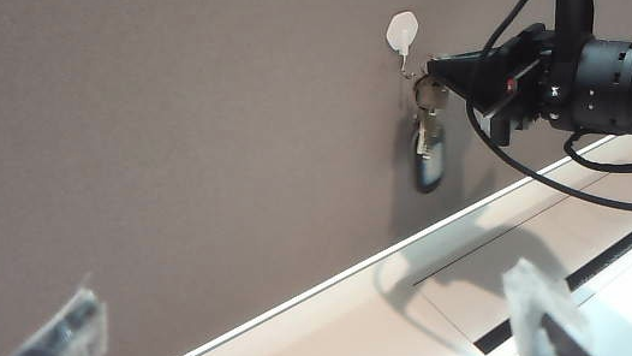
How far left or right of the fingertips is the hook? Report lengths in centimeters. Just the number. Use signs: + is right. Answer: +4.1
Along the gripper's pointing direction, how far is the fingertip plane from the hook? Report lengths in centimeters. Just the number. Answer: 33.8
